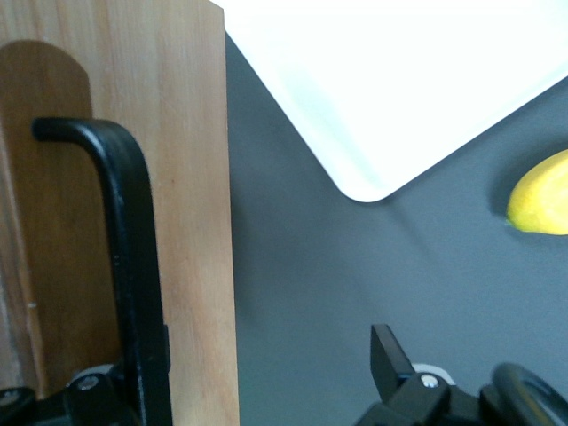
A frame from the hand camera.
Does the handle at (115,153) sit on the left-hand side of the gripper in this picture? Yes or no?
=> yes
